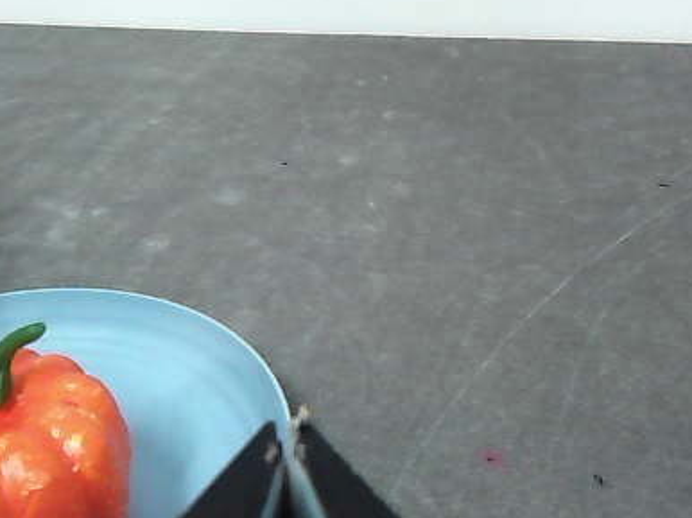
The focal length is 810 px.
Point <278, 6>: more than 16 inches from the lens or not?
A) No
B) Yes
Answer: B
The plate at <185, 362>: more than 20 inches from the lens or not?
A) No
B) Yes
Answer: A
Point <201, 56>: more than 15 inches from the lens or not?
A) Yes
B) No
Answer: A
Point <0, 158>: more than 30 inches from the lens or not?
A) Yes
B) No
Answer: B
Point <223, 459>: more than 9 inches from the lens or not?
A) Yes
B) No
Answer: A
Point <13, 187>: more than 25 inches from the lens or not?
A) No
B) Yes
Answer: A
